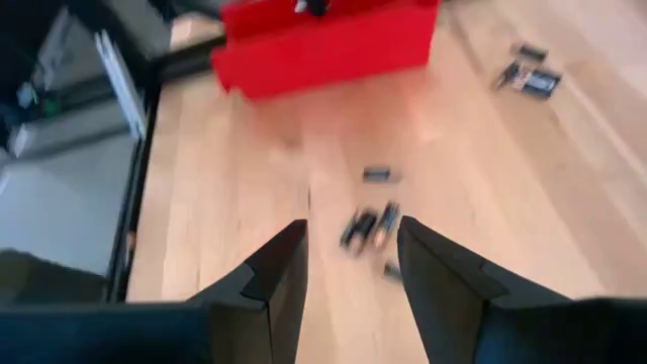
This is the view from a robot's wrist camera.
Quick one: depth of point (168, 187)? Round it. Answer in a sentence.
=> The depth is 44 centimetres.
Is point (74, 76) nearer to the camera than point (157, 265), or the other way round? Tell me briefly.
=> Should be point (157, 265).
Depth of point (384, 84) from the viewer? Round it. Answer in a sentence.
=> I'd say 44 centimetres.
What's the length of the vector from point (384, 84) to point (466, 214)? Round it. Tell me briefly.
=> approx 21 centimetres
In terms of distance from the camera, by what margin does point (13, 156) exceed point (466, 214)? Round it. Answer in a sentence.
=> I'd say 23 centimetres.
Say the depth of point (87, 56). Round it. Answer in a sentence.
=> The depth is 56 centimetres.
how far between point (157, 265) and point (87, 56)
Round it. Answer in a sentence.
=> It's about 43 centimetres.
